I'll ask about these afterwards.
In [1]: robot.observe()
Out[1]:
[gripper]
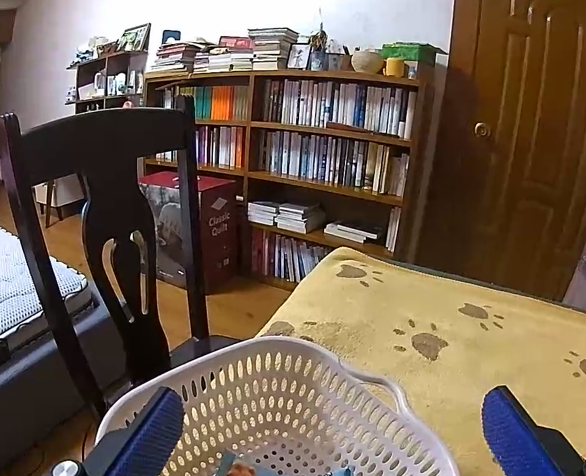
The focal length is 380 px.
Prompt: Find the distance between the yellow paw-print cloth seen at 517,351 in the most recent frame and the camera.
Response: 36.1 centimeters

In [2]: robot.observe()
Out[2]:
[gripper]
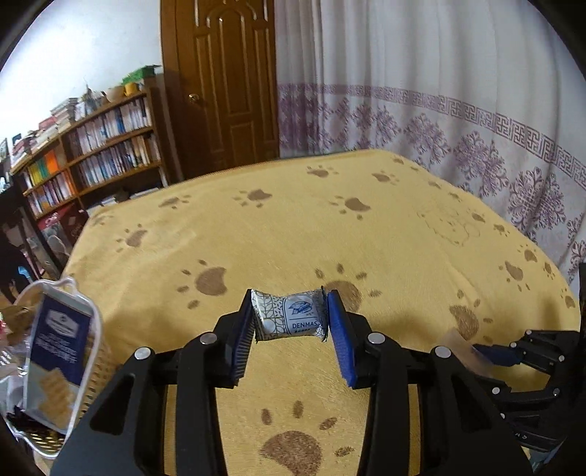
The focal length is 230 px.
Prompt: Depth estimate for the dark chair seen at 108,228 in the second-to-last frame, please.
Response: 61.0 centimeters

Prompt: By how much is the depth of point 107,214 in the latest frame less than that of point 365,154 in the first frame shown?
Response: 128.7 centimeters

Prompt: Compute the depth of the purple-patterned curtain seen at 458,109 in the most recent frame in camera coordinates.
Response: 38.9 centimeters

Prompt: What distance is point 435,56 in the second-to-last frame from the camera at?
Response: 143.2 centimeters

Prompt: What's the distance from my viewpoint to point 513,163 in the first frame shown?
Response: 146.3 centimeters

